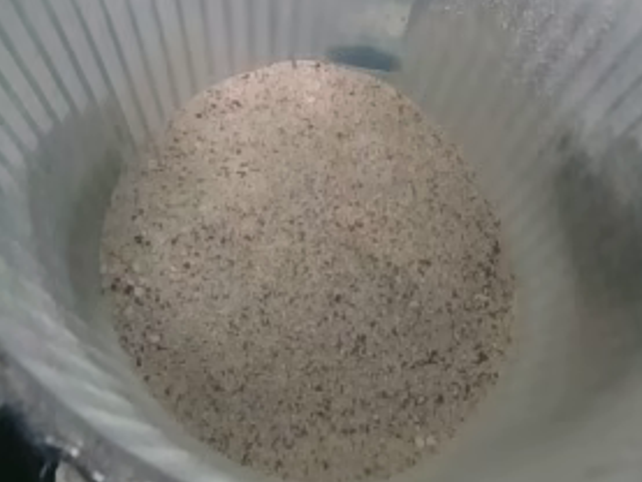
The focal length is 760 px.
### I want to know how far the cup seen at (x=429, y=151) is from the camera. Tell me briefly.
I'd estimate 0.160 metres.

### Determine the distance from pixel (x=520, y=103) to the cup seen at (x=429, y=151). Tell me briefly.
About 0.025 metres apart.

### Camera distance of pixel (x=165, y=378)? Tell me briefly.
Looks like 0.142 metres.

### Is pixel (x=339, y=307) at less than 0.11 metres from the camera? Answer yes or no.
No

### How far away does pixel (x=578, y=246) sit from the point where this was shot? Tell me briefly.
0.136 metres, roughly.

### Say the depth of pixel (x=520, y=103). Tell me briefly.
Estimated at 0.141 metres.

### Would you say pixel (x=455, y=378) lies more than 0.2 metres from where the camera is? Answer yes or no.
No

